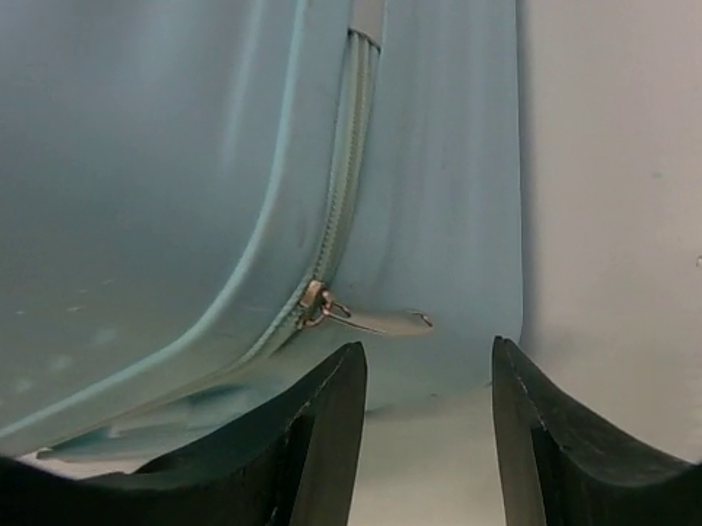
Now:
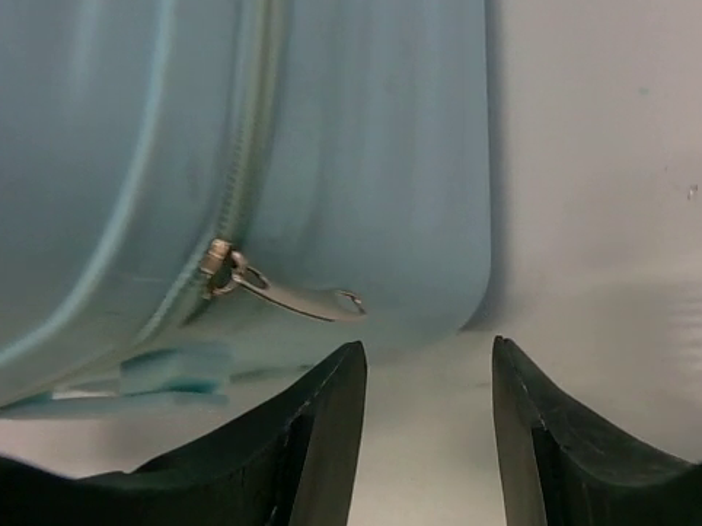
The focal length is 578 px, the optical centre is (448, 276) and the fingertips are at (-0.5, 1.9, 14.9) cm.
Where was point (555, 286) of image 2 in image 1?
[581, 340]
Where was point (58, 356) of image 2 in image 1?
[163, 379]
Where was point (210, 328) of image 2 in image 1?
[288, 360]
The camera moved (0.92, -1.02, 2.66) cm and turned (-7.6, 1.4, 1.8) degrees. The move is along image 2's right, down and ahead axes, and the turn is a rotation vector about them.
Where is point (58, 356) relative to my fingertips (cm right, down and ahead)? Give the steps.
Same point in image 1: (163, 379)
Lens distortion: small
Without the rotation = (163, 379) rotated by (7.6, -1.4, -1.8) degrees = (152, 311)
Disparity in x = 152 - 58 = 94 px
Pixels from centre = 152 - 448 = -296 px
Depth = (focal length * move right - pixels from centre * move ahead) / disparity = (578 * 0.92 - (-296) * 2.66) / 94 = (531.76 - (-787.36)) / 94 = 1319.12 / 94 = 14.0 cm
Right of the camera ~ -9.6 cm
Down from the camera ~ 2.0 cm
From the fingertips = (right, down, depth) - fingertips = (-9.6, 2.0, 14.0) - (-0.5, 1.9, 14.9) = (-9.1, 0.1, -0.9) cm
Between the fingers? no
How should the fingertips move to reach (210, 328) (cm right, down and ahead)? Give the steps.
Same point in image 1: (288, 360)
Lens distortion: small
Without the rotation = (288, 360) rotated by (7.6, -1.4, -1.8) degrees = (276, 288)
Disparity in x = 276 - 210 = 66 px
Pixels from centre = 276 - 448 = -172 px
Depth = (focal length * move right - pixels from centre * move ahead) / disparity = (578 * 0.92 - (-172) * 2.66) / 66 = (531.76 - (-457.52)) / 66 = 989.28 / 66 = 15.0 cm
Right of the camera = (x - centre x) * depth / focal length = (210 - 448) * 15.0 / 578 = -6.2 cm
Down from the camera = (y - centre y) * depth / focal length = (328 - 276) * 15.0 / 578 = 1.3 cm
From the fingertips = (right, down, depth) - fingertips = (-6.2, 1.3, 15.0) - (-0.5, 1.9, 14.9) = (-5.7, -0.6, 0.1) cm
Between the fingers? no
